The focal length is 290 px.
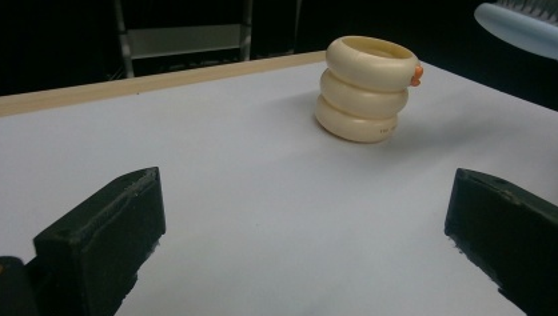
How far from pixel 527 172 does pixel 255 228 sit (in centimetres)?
34.4

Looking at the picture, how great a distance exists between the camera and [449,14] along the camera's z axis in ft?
3.201

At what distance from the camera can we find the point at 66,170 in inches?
9.56

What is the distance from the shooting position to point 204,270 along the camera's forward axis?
0.189 meters

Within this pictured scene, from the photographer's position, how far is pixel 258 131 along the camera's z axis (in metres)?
0.335

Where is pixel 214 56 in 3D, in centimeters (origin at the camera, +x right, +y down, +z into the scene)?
(-46.3, -72.5, 206.7)

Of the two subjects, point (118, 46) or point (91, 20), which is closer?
point (91, 20)

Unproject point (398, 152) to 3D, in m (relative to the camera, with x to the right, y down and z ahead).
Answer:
(0.141, -0.006, 0.341)

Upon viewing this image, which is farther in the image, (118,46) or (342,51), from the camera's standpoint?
(118,46)

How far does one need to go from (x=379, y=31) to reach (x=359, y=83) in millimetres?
1164

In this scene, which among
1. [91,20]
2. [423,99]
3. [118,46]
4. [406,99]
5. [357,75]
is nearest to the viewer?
[357,75]

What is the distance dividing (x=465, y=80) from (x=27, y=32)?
1.443m

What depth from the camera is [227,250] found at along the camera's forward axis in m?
0.204

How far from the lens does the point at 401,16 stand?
1.166m

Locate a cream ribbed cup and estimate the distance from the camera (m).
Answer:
(366, 88), 0.299 m

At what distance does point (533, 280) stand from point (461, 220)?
0.021 m

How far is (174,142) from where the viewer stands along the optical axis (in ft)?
0.970

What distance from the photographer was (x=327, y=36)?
1568 mm
